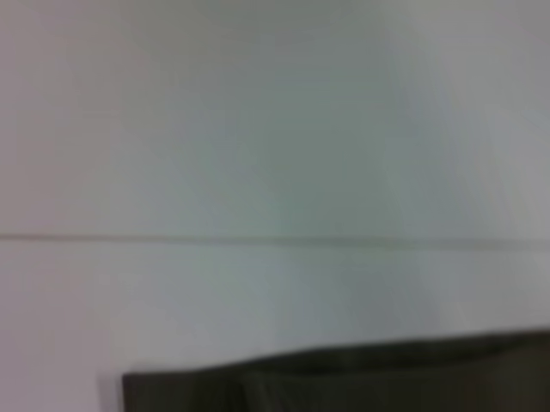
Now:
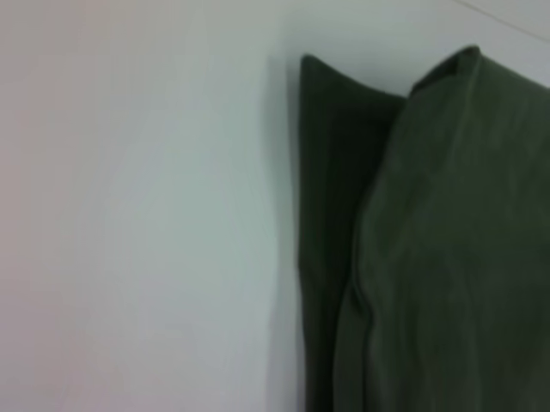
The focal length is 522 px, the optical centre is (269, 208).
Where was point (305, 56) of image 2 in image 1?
[124, 374]
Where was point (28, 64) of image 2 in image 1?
out of view
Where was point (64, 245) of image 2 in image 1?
out of view
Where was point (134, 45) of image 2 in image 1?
out of view
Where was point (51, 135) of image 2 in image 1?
out of view
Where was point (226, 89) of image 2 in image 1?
out of view
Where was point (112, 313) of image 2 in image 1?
out of view
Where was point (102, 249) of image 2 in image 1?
out of view
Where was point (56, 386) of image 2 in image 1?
out of view
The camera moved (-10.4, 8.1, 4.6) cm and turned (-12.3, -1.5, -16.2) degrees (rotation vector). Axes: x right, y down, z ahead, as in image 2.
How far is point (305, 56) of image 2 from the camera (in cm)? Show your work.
Match in image 1: (124, 374)
Lens distortion: small
Without the rotation = (124, 374) rotated by (12.3, 1.5, 16.2) degrees = (120, 215)
Disparity in x = 120 - 305 = -185 px
Pixels from centre = 120 - 269 = -149 px
Depth = (focal length * move right - pixels from centre * move ahead) / disparity = (522 * (-10.4) - (-149) * 4.6) / (-185) = (-5428.8 - (-685.4)) / (-185) = -4743.4 / (-185) = 25.6 cm
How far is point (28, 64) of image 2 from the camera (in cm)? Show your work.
Match in image 1: out of view, so can't triangulate
Depth: about 20.4 cm
